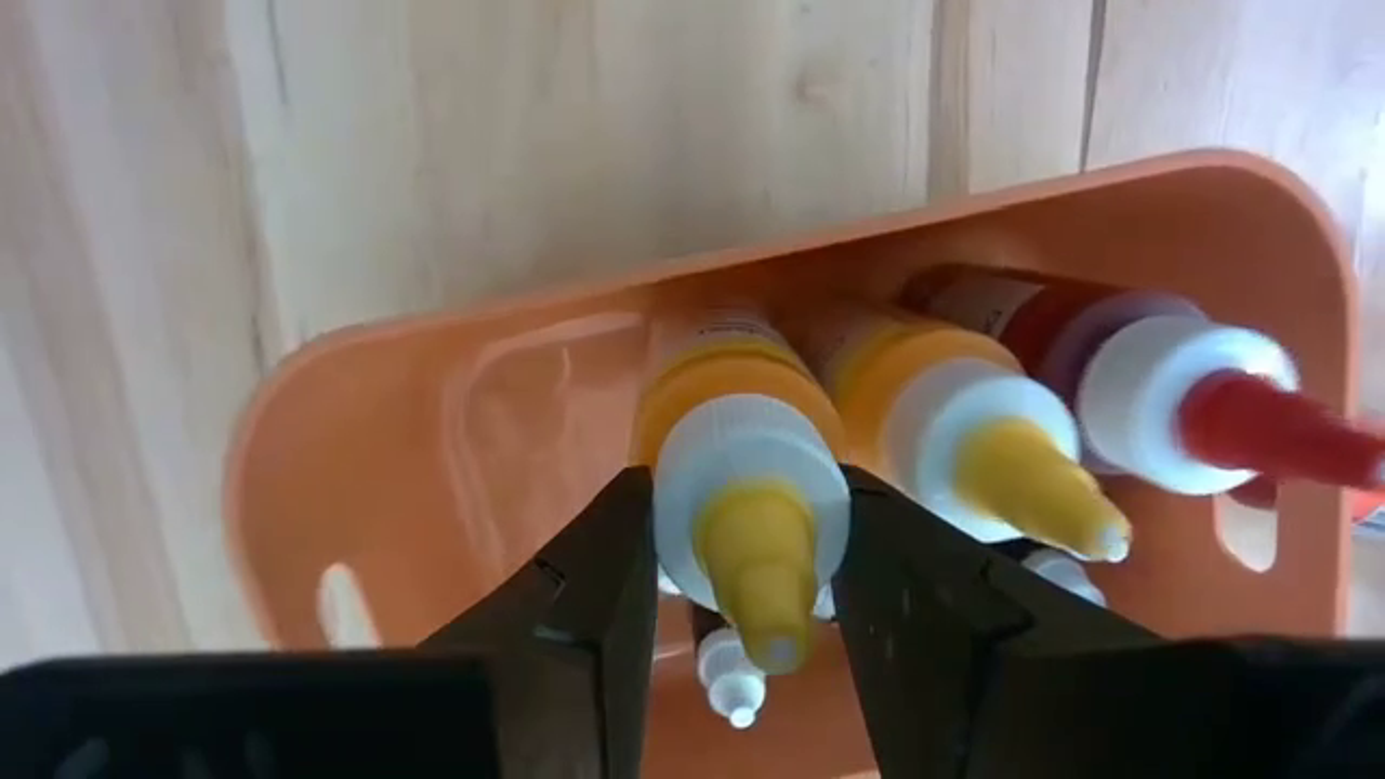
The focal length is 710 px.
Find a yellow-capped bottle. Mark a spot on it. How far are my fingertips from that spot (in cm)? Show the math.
Where the fingertips would meet: at (758, 507), depth ≈ 10.9 cm
Yellow-capped bottle: at (739, 423), depth ≈ 9.7 cm
Ahead = object depth - fingertip depth = 9.7 - 10.9 = -1.2 cm
Right of the fingertips ≈ -0.4 cm
Down from the fingertips ≈ -1.4 cm
Distance = √(ahead² + right² + down²) = √((-1.2)² + (-0.4)² + (-1.4)²) = 1.9 cm
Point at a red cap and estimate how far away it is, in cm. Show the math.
Position in the image: (1251, 425)
Edge pixels: (1273, 479), (1294, 395)
Span in pixels = √((1294 - 1273)² + (479 - 395)²) = 87 px
Real span ≈ 1.3 cm
Distance = focal length · real span / span in pixels = 710 · 1.3 / 87 = 10.6 cm
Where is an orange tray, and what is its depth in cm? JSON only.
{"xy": [436, 431], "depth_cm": 19.6}
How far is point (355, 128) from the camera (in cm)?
17.8
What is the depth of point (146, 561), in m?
0.202
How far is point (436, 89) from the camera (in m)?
0.178
